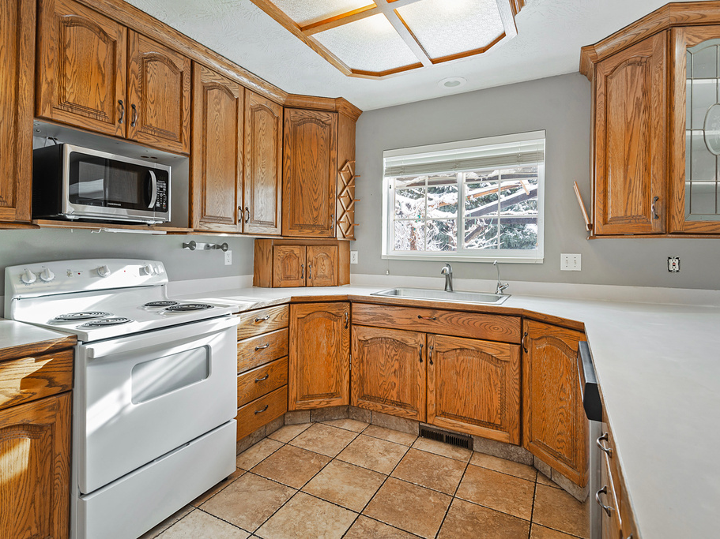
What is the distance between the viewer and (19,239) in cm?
180

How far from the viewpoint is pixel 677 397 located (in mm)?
837

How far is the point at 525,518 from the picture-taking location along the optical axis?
176 centimetres

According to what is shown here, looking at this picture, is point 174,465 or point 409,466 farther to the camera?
point 409,466

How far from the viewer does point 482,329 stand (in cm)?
225

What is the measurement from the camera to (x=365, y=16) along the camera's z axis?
1874mm

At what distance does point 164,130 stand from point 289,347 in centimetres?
146

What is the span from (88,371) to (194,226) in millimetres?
1041

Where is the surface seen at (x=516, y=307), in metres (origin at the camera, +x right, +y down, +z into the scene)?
(0.85, 0.21, 2.17)

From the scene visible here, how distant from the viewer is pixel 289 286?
10.2 ft

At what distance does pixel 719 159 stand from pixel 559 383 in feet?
4.26

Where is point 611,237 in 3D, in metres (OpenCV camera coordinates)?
(1.39, -0.18, 2.21)

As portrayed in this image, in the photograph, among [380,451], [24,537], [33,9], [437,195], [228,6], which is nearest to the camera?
[24,537]

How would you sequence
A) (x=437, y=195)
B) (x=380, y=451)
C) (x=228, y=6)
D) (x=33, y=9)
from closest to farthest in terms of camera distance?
(x=33, y=9) < (x=228, y=6) < (x=380, y=451) < (x=437, y=195)

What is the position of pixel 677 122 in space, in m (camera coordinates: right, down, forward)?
(1.54, -0.71, 1.93)

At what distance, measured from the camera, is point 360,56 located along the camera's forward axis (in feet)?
7.69

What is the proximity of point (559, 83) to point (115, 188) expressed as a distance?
8.85 ft

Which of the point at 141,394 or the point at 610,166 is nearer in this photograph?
the point at 141,394

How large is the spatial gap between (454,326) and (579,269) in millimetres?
948

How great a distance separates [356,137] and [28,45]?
2.24 metres

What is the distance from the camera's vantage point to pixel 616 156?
215 centimetres

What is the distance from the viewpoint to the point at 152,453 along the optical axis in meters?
1.62

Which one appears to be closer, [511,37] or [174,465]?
[174,465]
